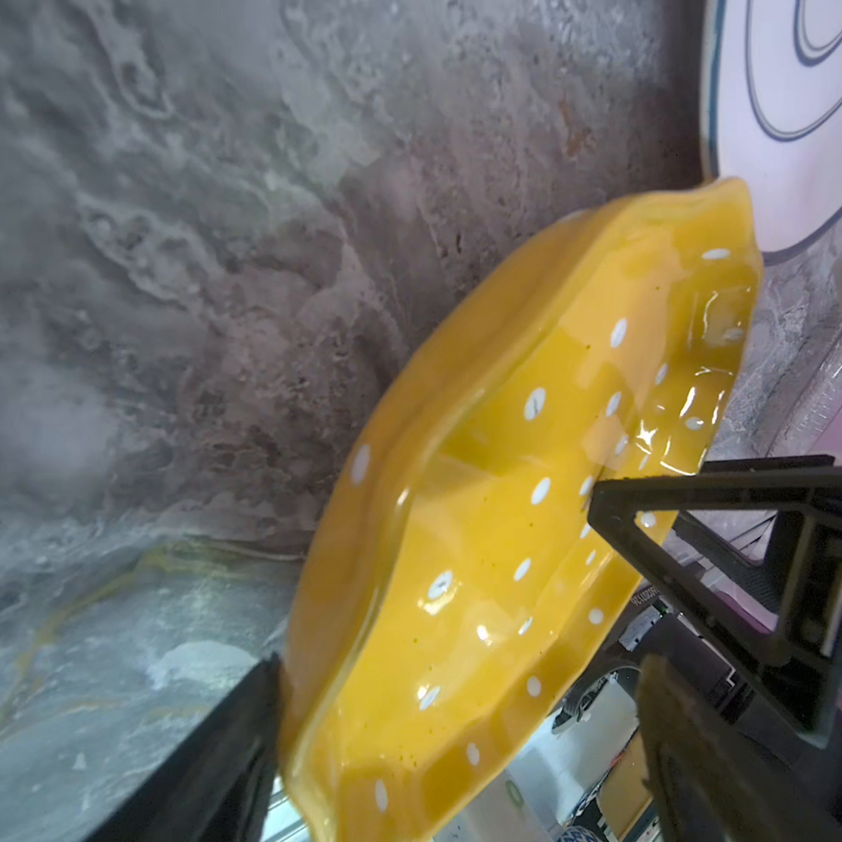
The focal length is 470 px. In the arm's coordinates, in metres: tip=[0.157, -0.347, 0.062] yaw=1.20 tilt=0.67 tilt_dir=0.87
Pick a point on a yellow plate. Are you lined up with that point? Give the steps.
Yellow plate: pixel (462, 594)
Spot straight below the gripper: (343, 517)
Error right in the image: about 0.027 m
Error up in the image: about -0.040 m
Image right, in the arm's axes = (cos(yaw), sin(yaw)) = (cos(1.20), sin(1.20)) = (0.362, 0.932)
Image up, in the arm's axes = (-sin(yaw), cos(yaw)) = (-0.932, 0.362)
Move = error right * image right + error up * image up = 0.027 * (0.362, 0.932) + (-0.040) * (-0.932, 0.362) = (0.047, 0.011) m
New position = tip + move = (0.157, -0.347) + (0.047, 0.011) = (0.204, -0.336) m
Length of the move = sqrt(0.047^2 + 0.011^2) = 0.048 m
Lined up (within 0.02 m)? 0.048 >= 0.02, so no
